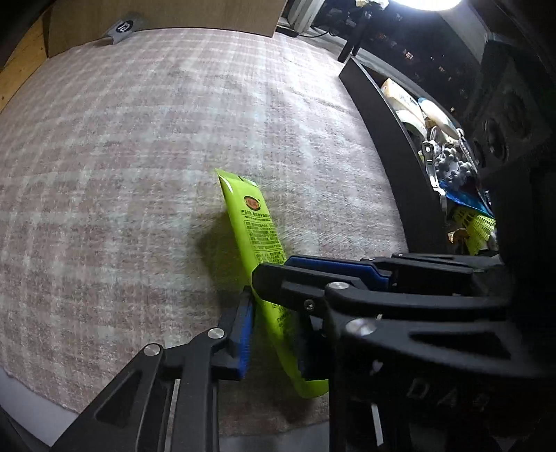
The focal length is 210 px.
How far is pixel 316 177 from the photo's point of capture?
0.180 meters

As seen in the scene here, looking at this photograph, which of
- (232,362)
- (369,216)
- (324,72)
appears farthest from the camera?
(324,72)

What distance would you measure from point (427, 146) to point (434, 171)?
0.117ft

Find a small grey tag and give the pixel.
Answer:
[125, 27]

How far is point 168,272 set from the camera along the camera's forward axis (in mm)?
120

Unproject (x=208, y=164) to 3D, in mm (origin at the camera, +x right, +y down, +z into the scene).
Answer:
(-51, -54, 151)

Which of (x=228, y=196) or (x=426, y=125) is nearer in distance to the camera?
(x=228, y=196)

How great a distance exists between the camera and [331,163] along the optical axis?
19.3 cm

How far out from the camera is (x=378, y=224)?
189mm

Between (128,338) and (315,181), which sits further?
(315,181)

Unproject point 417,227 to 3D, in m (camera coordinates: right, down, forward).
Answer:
(0.149, -0.009, 0.186)

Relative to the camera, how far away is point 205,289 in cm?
12.4

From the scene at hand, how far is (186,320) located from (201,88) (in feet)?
0.712

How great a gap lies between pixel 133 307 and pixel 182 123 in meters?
0.150

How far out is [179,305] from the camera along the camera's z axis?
116 millimetres

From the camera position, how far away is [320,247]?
0.523 ft

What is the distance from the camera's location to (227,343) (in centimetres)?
7.5

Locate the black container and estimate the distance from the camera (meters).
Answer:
[393, 138], 0.205 meters

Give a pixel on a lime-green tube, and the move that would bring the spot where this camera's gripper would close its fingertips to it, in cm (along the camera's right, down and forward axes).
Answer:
[255, 226], offset (-1.1, -4.0, -0.9)

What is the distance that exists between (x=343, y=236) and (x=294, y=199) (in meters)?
0.050
